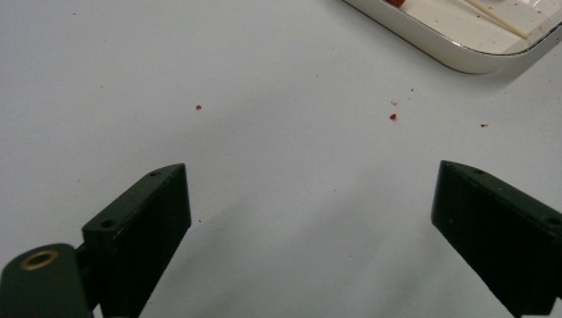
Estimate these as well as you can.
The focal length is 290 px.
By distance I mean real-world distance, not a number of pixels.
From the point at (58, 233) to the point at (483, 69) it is 0.22 metres.
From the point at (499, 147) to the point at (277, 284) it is 0.13 metres.
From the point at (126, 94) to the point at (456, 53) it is 0.18 metres.
